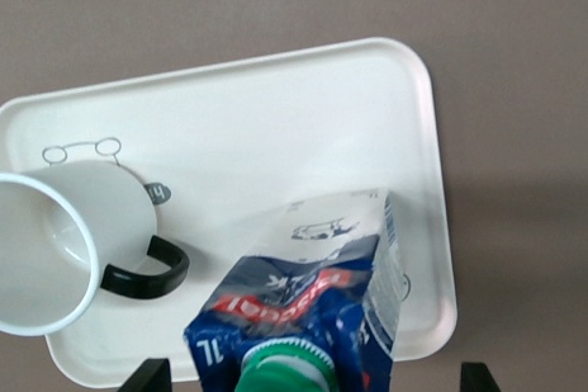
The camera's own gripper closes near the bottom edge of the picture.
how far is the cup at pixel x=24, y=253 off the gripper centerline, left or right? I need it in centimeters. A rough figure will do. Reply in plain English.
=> The sideways correction needed to align the end effector with the cup at pixel x=24, y=253 is 21 cm to the left.
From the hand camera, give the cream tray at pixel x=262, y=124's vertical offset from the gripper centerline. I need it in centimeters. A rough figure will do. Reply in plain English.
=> In the gripper's frame, the cream tray at pixel x=262, y=124 sits relative to its pointing line, up or down, at 9 cm up.
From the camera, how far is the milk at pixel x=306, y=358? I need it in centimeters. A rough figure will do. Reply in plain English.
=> From where the picture was taken, the milk at pixel x=306, y=358 is about 15 cm away.
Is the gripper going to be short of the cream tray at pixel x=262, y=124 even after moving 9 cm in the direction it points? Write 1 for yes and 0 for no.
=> 1
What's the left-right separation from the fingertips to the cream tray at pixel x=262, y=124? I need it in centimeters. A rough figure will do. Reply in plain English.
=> The side-to-side move that centers the gripper on the cream tray at pixel x=262, y=124 is 5 cm to the left.
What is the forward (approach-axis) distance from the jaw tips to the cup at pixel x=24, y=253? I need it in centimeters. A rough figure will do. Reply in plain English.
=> The cup at pixel x=24, y=253 lies ahead of the gripper tips, along the gripper axis, by 17 cm.
